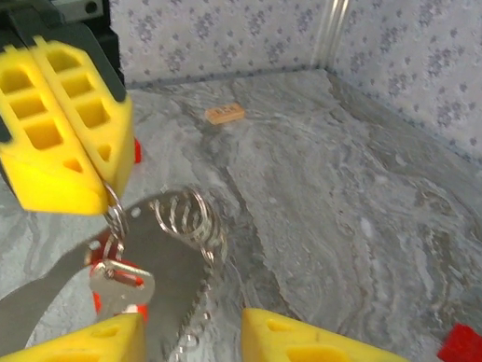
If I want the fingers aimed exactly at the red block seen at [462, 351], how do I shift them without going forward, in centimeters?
right: 22.7 centimeters and down: 17.7 centimeters

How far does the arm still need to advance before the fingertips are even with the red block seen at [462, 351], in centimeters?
14.4 centimeters

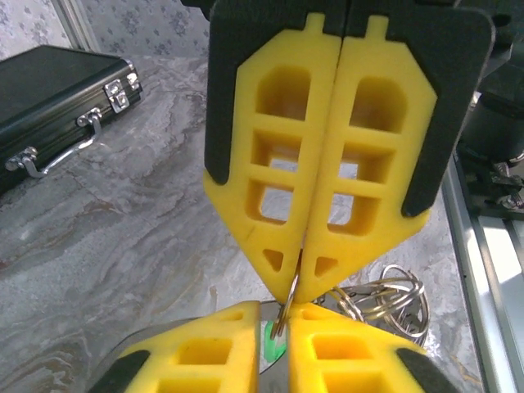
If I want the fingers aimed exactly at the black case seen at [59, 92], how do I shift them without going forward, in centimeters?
left: 25.8 centimeters and up: 2.0 centimeters

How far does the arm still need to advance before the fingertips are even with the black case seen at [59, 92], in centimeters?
33.5 centimeters

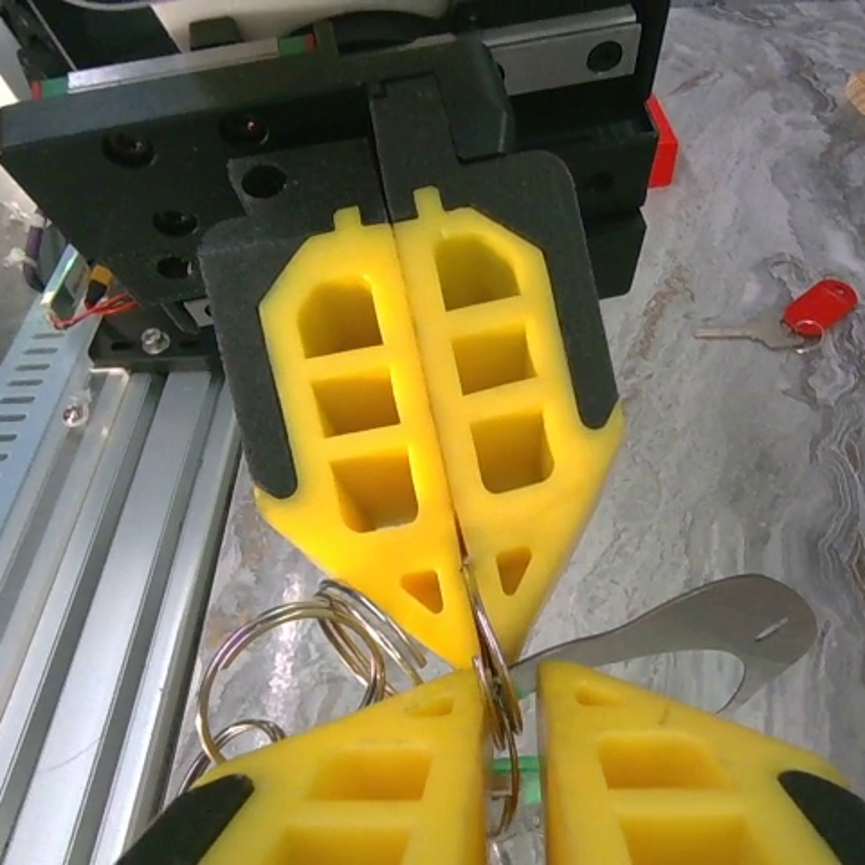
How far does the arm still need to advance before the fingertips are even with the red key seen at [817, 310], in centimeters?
27.4 centimeters

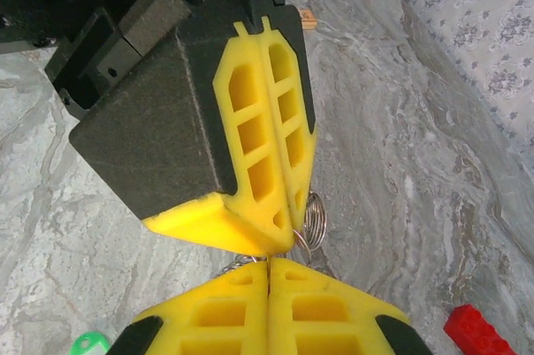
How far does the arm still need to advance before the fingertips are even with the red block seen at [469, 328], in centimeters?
14.0 centimeters

